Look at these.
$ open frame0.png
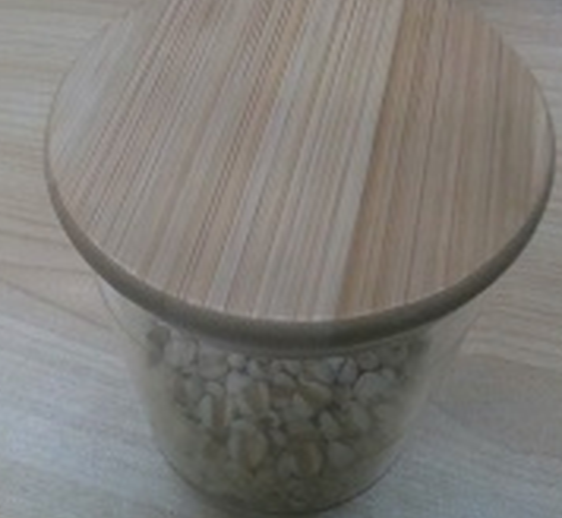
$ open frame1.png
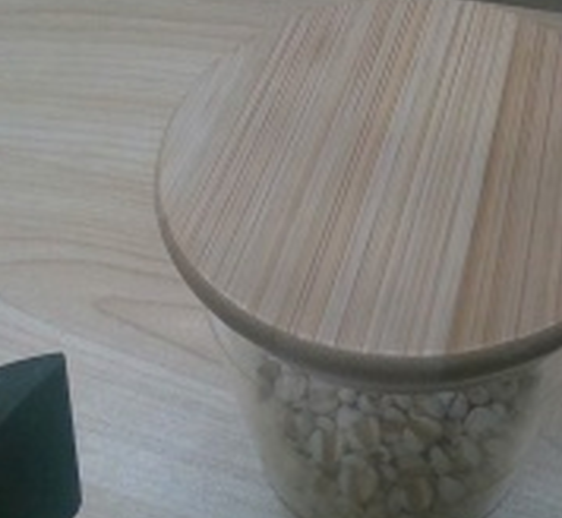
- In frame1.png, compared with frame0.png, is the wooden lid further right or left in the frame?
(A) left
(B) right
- (B)
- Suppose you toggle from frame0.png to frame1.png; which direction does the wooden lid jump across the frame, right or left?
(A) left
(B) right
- (B)
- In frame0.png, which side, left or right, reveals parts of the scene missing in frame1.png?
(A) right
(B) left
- (A)
